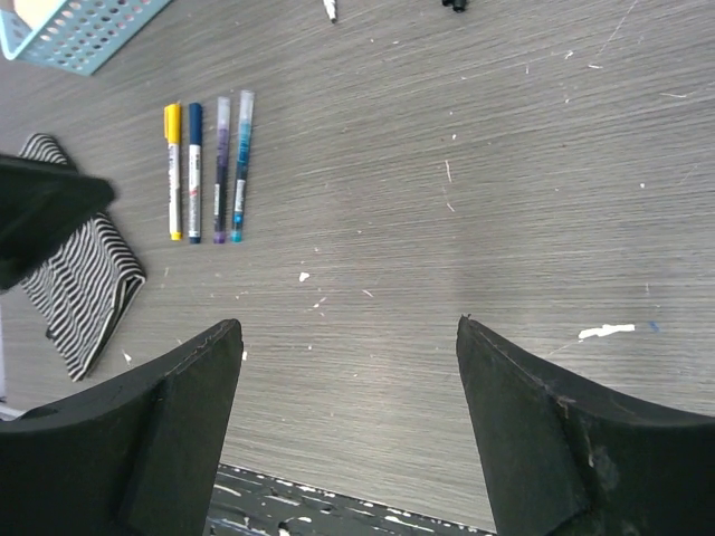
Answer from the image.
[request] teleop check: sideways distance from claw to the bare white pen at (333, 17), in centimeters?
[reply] 1.3 cm left
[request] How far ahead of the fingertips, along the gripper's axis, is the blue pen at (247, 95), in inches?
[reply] 12.0 in
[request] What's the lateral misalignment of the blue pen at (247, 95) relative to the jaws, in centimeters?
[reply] 9.5 cm left
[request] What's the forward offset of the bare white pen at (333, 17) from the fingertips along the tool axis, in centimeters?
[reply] 31.0 cm
